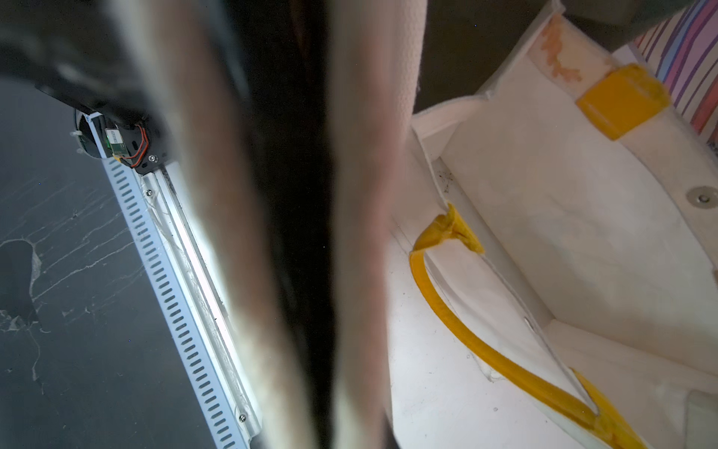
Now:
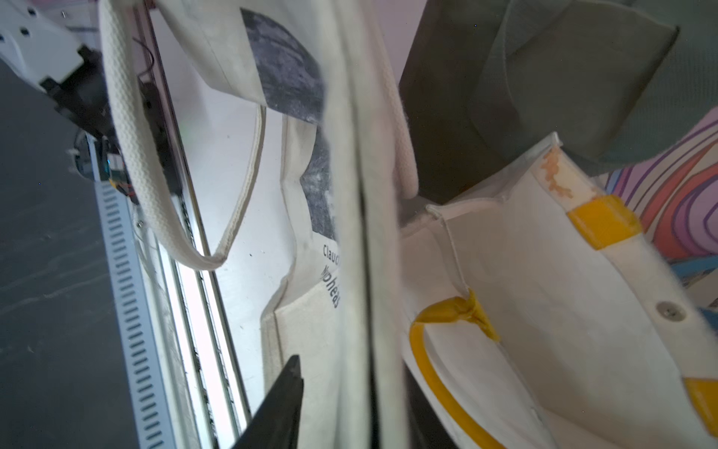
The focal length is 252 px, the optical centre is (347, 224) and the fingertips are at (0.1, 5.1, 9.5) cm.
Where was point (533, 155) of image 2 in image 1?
[529, 34]
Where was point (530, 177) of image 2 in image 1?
[528, 64]
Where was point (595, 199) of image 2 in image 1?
[609, 74]
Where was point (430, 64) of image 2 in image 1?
out of view
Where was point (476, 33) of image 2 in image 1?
out of view
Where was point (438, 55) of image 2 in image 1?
out of view
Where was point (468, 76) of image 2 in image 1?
out of view
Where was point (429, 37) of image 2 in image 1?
out of view
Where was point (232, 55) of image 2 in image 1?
out of view
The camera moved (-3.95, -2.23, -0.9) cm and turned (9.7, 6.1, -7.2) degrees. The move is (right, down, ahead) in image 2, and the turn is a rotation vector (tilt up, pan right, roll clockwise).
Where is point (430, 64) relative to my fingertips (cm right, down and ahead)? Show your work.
Same point in image 1: out of view, so can't triangulate
Depth by eye ≈ 25.1 cm
Right of the camera ≈ 8.3 cm
Down from the camera ≈ -14.9 cm
Offset = (right, down, depth) − fingertips = (8.3, -14.9, 25.1) − (0.1, 5.1, 9.5) = (8.2, -20.0, 15.6) cm
Is that point where the fingertips would close? no
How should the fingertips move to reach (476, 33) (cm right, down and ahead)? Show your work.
Same point in image 1: out of view, so can't triangulate
Depth by eye ≈ 21.0 cm
Right of the camera ≈ 10.8 cm
Down from the camera ≈ -14.9 cm
Offset = (right, down, depth) − fingertips = (10.8, -14.9, 21.0) − (0.1, 5.1, 9.5) = (10.7, -20.0, 11.5) cm
Is that point where the fingertips would close? no
